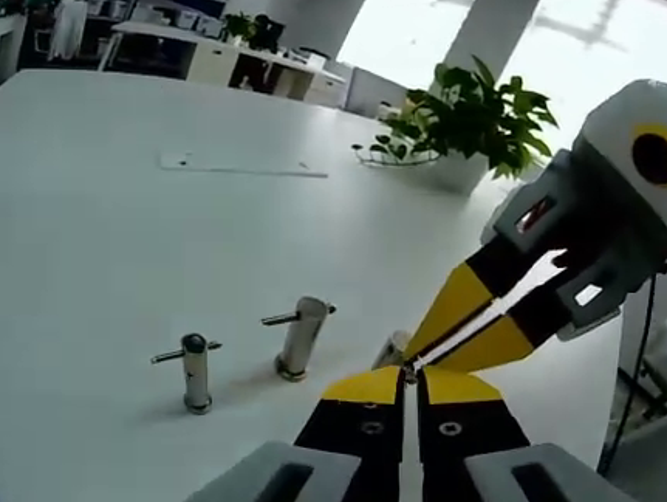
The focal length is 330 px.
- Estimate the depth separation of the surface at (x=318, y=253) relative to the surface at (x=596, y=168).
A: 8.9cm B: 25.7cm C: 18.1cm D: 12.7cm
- B
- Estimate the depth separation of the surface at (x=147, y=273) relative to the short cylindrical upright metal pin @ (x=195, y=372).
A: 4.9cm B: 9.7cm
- B
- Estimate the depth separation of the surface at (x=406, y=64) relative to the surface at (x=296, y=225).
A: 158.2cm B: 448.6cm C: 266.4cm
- C
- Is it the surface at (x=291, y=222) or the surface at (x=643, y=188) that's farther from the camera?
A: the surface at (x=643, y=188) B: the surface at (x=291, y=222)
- B
